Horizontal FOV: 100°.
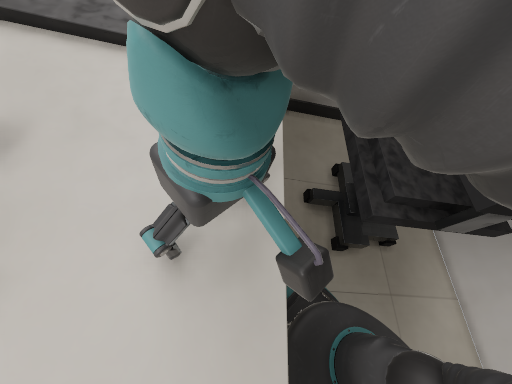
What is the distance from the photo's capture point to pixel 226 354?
202mm

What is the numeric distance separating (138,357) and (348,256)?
1.12 metres

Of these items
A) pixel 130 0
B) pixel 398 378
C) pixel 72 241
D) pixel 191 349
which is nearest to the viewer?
pixel 130 0

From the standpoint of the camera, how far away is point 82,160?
0.862ft

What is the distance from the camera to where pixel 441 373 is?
0.35 metres

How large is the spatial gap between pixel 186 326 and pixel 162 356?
0.03 meters

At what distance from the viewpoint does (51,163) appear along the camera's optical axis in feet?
0.83

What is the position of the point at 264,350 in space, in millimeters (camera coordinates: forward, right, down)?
(209, 8, 154)

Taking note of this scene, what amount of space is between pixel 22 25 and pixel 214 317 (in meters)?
0.54

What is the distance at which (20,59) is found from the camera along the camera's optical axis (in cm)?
31.7

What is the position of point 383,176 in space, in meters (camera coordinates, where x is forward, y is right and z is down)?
(0.712, 0.423, -0.051)

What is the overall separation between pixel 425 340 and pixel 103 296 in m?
1.37

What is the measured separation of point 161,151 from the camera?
12.3 cm

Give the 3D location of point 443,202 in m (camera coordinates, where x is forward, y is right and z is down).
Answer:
(0.678, 0.592, 0.033)

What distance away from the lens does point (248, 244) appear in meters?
0.25

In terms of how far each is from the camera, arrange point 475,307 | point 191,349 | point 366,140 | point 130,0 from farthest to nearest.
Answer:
point 475,307
point 366,140
point 191,349
point 130,0

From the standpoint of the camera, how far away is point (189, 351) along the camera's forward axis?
197 millimetres

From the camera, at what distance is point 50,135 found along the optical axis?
0.886 ft

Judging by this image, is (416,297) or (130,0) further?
(416,297)

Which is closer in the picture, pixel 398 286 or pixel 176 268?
pixel 176 268

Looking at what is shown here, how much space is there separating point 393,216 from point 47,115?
0.83 m

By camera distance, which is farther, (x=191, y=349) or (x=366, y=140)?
(x=366, y=140)

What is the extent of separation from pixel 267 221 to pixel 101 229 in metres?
0.20
